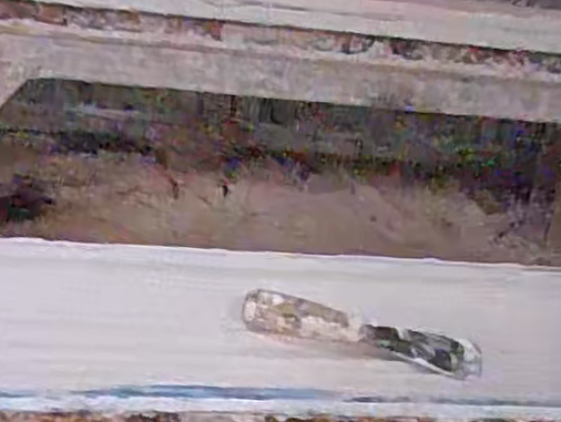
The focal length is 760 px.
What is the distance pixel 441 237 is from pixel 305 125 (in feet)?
1.788

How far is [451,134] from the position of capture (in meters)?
2.233

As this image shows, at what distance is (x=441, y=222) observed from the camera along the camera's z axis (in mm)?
2345

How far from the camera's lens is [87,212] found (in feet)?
7.567

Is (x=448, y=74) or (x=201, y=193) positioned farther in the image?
(x=201, y=193)

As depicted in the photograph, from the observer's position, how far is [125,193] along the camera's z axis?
231.9 cm

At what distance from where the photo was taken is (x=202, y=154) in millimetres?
2304

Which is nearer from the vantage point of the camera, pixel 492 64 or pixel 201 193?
pixel 492 64

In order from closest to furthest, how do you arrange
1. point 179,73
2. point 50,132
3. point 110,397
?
1. point 110,397
2. point 179,73
3. point 50,132

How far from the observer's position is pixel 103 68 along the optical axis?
1.354 meters

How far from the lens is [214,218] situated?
2388 millimetres

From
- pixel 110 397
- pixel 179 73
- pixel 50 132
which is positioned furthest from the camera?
pixel 50 132

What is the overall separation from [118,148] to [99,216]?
0.736ft

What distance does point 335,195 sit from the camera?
2.396 metres

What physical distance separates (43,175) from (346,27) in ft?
3.815

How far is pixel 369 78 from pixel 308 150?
36.03 inches

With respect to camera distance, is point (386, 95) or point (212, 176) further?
point (212, 176)

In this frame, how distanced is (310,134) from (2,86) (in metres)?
1.140

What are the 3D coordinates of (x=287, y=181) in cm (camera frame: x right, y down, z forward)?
(2.2, -9.3, 237.6)

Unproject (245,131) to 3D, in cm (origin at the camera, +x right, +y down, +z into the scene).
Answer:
(-10.6, -24.1, 230.1)

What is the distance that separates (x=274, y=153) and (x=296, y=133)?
92 millimetres

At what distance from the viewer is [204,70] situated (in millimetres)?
1387

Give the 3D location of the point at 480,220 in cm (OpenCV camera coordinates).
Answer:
(60.0, 3.0, 229.3)
